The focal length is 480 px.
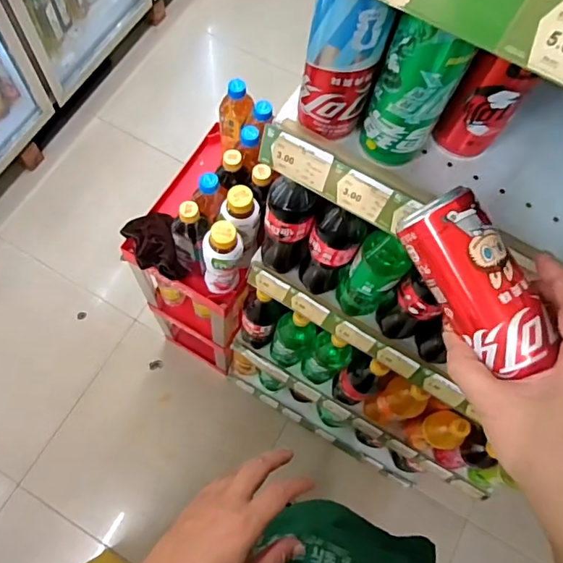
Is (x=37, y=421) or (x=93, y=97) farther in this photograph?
(x=93, y=97)

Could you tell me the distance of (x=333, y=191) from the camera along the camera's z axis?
0.45 m

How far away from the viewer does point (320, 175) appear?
452 mm

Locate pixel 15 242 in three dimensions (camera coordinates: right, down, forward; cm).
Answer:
(-98.2, -14.4, 170.6)

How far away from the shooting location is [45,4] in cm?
166.3

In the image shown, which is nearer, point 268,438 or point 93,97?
point 268,438

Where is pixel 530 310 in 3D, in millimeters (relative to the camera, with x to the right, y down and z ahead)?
(158, 19, 317)

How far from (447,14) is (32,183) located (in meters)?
1.81

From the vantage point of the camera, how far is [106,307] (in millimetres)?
1612

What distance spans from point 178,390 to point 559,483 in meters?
1.33

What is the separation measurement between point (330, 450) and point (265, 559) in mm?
1160

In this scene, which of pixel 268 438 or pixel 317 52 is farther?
pixel 268 438

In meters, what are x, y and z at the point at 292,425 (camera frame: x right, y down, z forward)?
(0.033, 0.463, 1.526)

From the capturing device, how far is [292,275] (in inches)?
28.77

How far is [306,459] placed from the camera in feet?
4.97

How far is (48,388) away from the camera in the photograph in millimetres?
1507

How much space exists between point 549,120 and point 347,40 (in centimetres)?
23.6

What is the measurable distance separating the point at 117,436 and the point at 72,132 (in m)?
1.14

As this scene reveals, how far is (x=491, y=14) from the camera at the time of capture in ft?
0.84

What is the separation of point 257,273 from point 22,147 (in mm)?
1393

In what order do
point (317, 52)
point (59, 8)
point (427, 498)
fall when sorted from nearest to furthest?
point (317, 52) → point (427, 498) → point (59, 8)

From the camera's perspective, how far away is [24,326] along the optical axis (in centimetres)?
164.5

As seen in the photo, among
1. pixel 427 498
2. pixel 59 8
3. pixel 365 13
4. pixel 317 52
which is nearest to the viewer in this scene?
pixel 365 13
